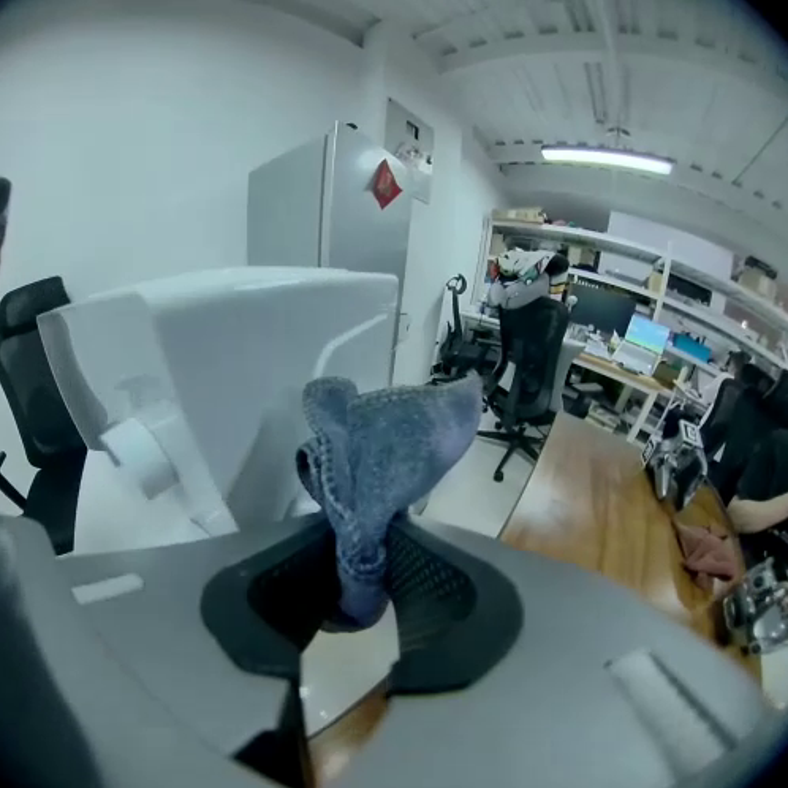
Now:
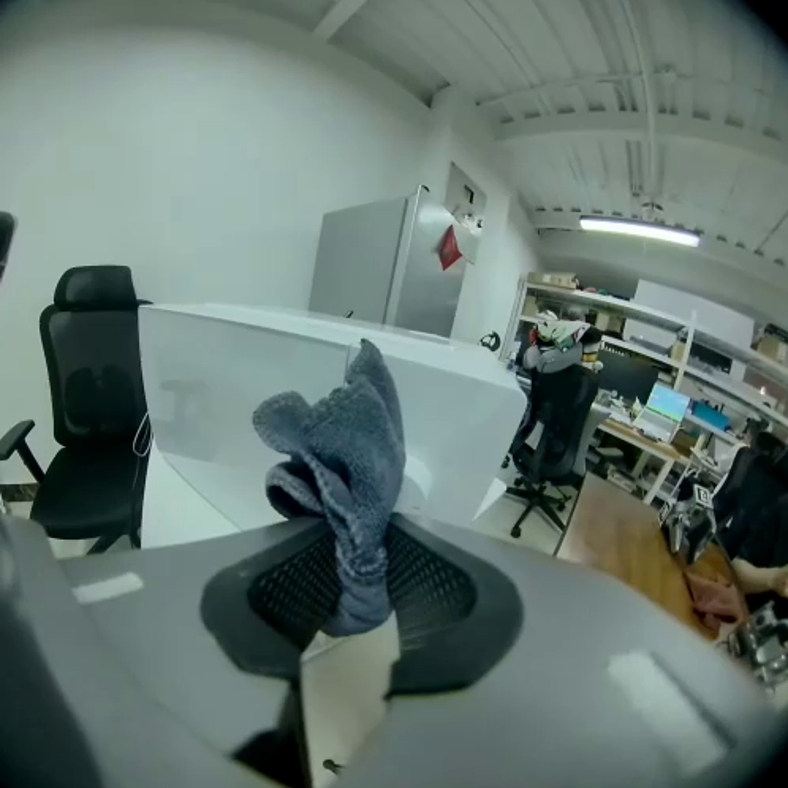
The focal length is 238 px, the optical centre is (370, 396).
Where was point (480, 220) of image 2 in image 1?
[429, 157]
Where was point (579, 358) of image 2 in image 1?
[546, 290]
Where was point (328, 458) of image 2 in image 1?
moved
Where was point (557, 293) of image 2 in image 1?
[525, 229]
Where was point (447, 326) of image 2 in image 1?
[398, 269]
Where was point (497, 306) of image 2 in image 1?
[460, 246]
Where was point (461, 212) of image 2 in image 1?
[405, 149]
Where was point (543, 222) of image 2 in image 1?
[504, 156]
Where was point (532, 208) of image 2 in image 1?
[490, 142]
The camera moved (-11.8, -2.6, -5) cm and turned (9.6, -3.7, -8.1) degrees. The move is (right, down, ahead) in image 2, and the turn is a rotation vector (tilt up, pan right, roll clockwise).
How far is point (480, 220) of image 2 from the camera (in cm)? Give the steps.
Match in image 1: (429, 157)
Lens distortion: too large to triangulate
Depth by eye ≈ 145.3 cm
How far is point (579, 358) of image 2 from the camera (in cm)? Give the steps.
Match in image 1: (546, 290)
Lens distortion: too large to triangulate
Depth by eye ≈ 96.4 cm
